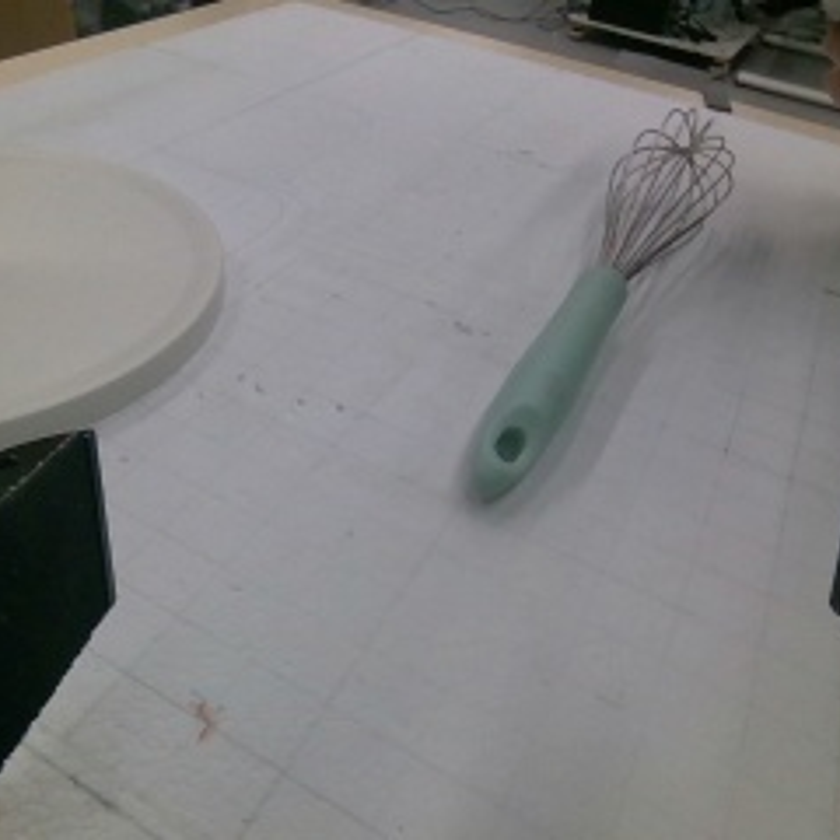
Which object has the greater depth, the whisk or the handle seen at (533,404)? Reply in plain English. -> The whisk, by depth.
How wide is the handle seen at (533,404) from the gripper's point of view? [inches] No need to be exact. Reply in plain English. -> I'd say 1 inch.
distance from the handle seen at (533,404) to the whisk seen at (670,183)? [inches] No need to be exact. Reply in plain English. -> ~11 inches
